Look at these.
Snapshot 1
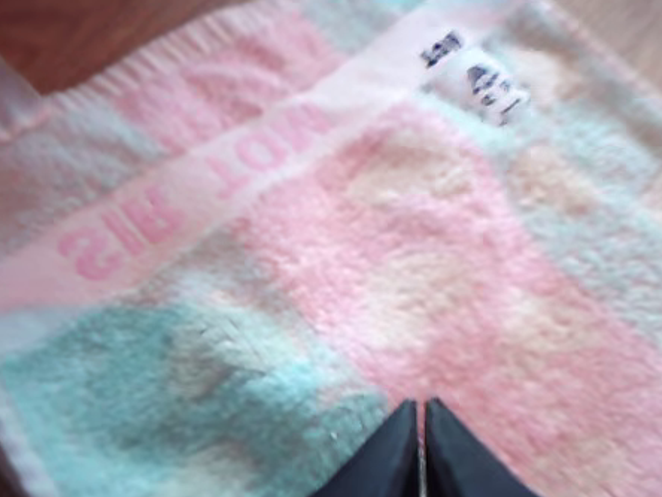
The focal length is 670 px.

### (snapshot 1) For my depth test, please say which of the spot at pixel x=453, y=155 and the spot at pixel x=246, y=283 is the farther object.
spot at pixel x=453, y=155

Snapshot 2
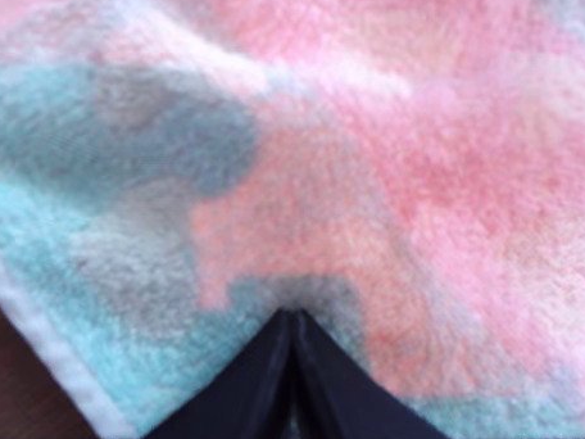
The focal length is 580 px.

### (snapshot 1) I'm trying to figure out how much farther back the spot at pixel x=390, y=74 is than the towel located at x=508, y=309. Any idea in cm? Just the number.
3.5

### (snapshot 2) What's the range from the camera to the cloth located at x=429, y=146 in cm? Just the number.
13.5

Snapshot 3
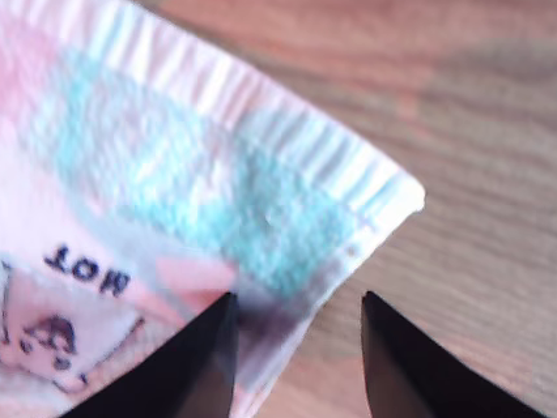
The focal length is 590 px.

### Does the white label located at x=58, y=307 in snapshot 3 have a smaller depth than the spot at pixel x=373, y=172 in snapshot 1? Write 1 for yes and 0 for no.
1

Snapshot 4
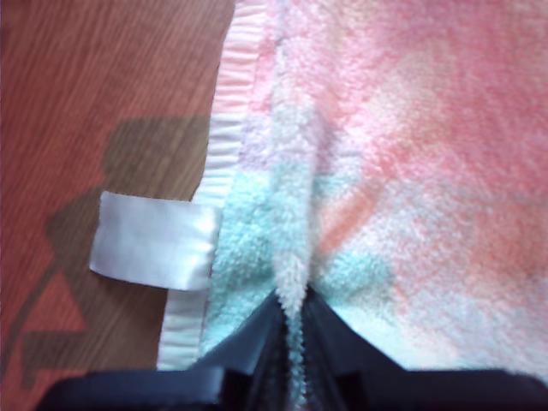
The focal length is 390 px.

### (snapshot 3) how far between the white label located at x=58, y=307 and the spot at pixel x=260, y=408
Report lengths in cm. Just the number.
5.9

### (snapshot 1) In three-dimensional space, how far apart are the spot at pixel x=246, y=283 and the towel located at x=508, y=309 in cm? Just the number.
8.0

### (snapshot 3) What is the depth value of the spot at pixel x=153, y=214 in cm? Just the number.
13.6

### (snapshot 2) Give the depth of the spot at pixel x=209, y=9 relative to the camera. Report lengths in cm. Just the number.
13.1

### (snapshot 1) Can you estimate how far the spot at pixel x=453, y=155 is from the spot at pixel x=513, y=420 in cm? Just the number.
9.1

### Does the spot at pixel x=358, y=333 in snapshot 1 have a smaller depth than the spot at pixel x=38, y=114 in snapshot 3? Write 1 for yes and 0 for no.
0

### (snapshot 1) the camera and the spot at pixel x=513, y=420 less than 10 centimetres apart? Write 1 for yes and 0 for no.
0

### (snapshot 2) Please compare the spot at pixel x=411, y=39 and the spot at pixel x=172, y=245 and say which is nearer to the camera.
spot at pixel x=172, y=245

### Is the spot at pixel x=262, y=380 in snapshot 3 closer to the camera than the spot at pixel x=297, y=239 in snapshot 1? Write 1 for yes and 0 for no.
1

